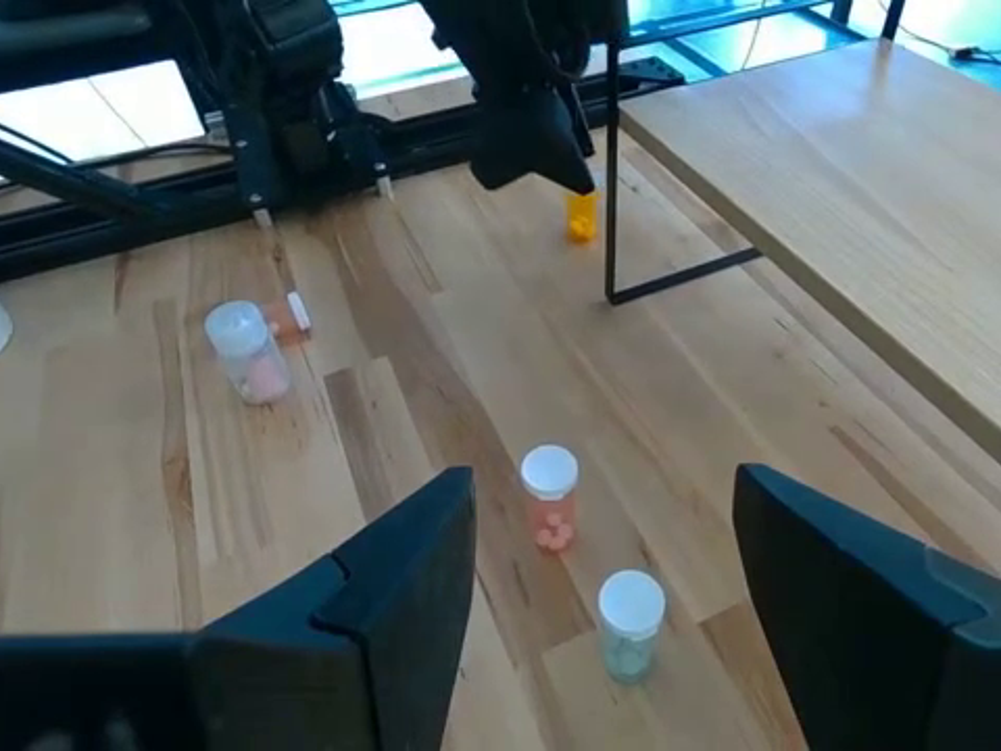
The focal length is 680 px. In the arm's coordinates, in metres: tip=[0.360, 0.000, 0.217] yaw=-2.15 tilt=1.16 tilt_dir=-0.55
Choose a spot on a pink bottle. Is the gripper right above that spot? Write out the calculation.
Pink bottle: pixel (549, 497)
Where the gripper would land: below the picture
Error right in the picture ≈ -0.023 m
Error up in the picture ≈ 0.119 m
Picture right, in the arm's axes = (cos(yaw), sin(yaw)) = (cos(-2.15), sin(-2.15)) = (-0.547, -0.837)
Picture up, in the arm's axes = (-sin(yaw), cos(yaw)) = (0.837, -0.547)
Move = error right × picture right + error up × picture up = -0.023 × (-0.547, -0.837) + 0.119 × (0.837, -0.547) = (0.112, -0.046) m
New position = tip + move = (0.360, 0.000) + (0.112, -0.046) = (0.472, -0.046) m
Distance to move = √(0.112² + (-0.046)²) = 0.121 m
Lined up (within 0.02 m)? 0.121 ≥ 0.02, so no
